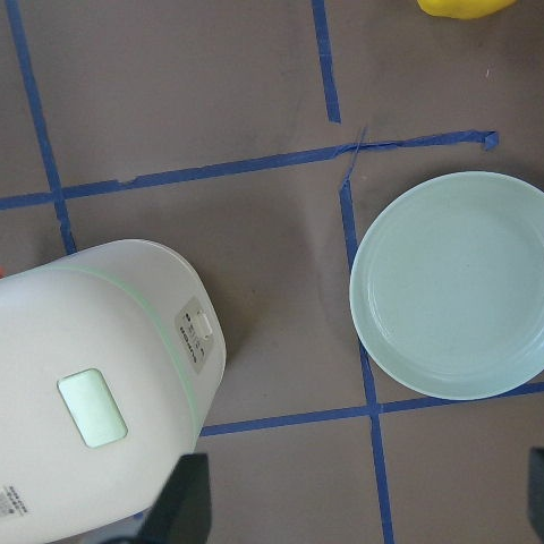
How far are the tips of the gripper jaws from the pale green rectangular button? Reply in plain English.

Approximately 20 cm.

